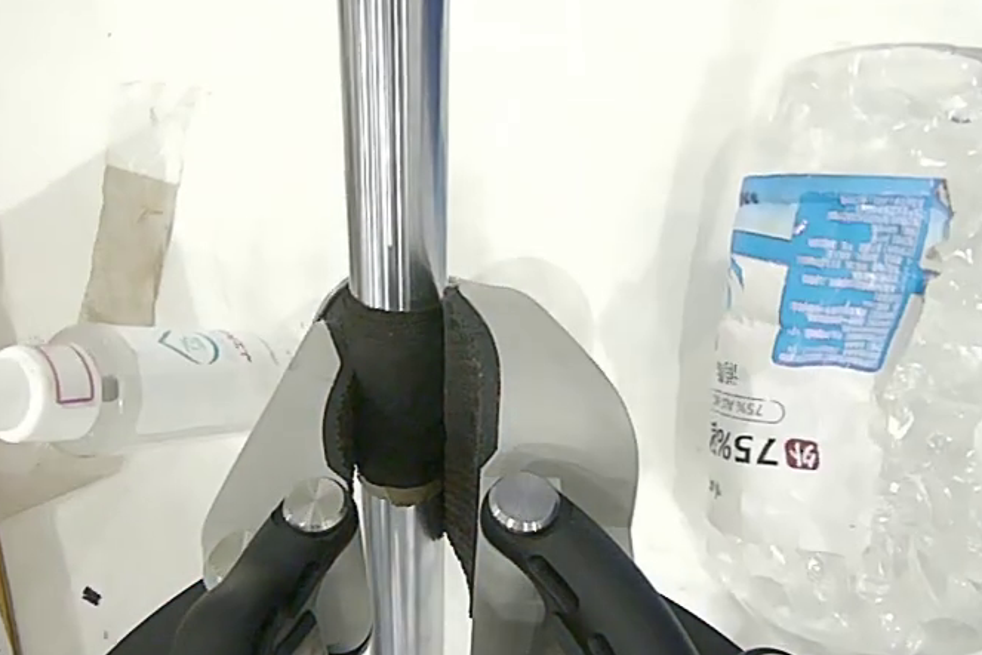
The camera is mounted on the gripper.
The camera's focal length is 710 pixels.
Given a 4.2 inches finger opening, is the blue label at pixel (852, 240) narrow enough? True or false? Answer: True.
With the wrist camera held in place, toward which side should the blue label at pixel (852, 240) be moved to centre it horizontally in the image? Answer: Left.
